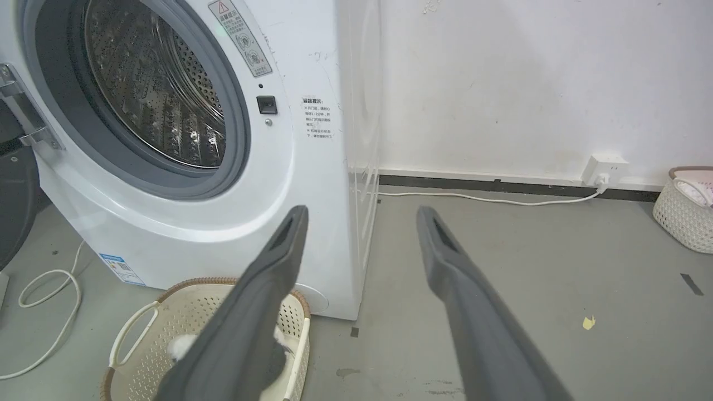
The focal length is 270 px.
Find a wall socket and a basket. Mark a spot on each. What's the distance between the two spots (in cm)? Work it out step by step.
Wall socket: pixel (605, 163), depth ≈ 77.7 cm
Basket: pixel (184, 308), depth ≈ 53.2 cm
Gap across the image ≈ 112.8 cm
Depth gap = 77.7 - 53.2 = 24.5 cm
Total distance = sqrt(gap across the image^2 + depth gap^2) = sqrt(112.8^2 + 24.5^2) = 115.4 cm
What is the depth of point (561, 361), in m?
0.515
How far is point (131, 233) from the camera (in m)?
0.525
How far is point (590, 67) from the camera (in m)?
0.672
